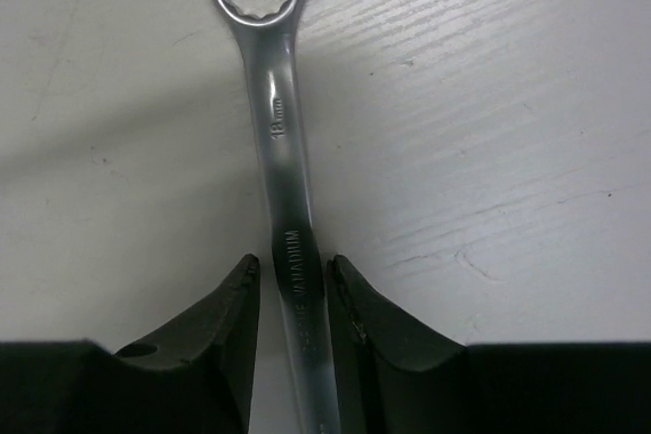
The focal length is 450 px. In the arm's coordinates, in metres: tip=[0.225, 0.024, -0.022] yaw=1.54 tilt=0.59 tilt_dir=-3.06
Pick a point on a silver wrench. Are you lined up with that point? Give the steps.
Silver wrench: pixel (266, 39)
Spot straight below the gripper: (293, 264)
Gap right in the picture: about -0.005 m
Gap up in the picture: about 0.070 m
Picture right, in the arm's axes = (cos(yaw), sin(yaw)) = (cos(1.54), sin(1.54)) = (0.031, 1.000)
Picture up, in the arm's axes = (-sin(yaw), cos(yaw)) = (-1.000, 0.031)
Move = gap right * picture right + gap up * picture up = -0.005 * (0.031, 1.000) + 0.070 * (-1.000, 0.031) = (-0.070, -0.003) m
Target = tip + move = (0.225, 0.024) + (-0.070, -0.003) = (0.155, 0.021) m
Length of the move = sqrt((-0.070)^2 + (-0.003)^2) = 0.070 m
Lined up (within 0.02 m)? 0.070 >= 0.02, so no
